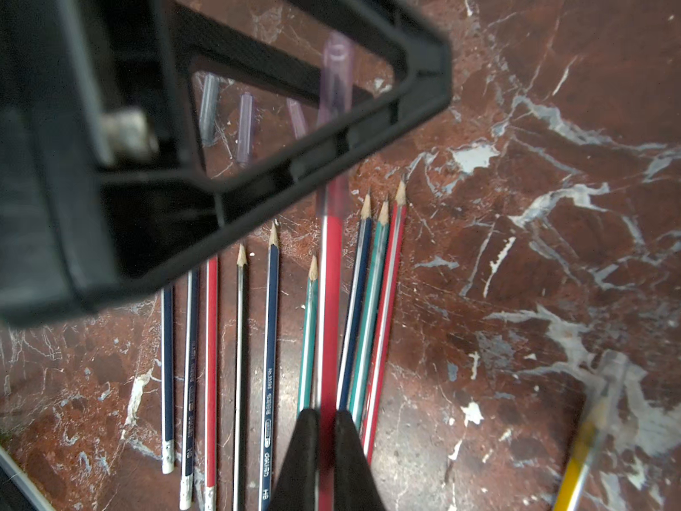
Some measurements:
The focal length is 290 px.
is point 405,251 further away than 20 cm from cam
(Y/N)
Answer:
N.
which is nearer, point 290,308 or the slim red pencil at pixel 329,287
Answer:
Closer: the slim red pencil at pixel 329,287
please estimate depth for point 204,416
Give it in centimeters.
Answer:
Looks like 18.5 cm.
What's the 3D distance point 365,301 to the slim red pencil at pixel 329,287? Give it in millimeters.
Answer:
That's roughly 81 mm.
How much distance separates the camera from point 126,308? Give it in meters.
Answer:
That's 0.212 m.
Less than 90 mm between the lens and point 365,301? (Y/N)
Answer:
N.
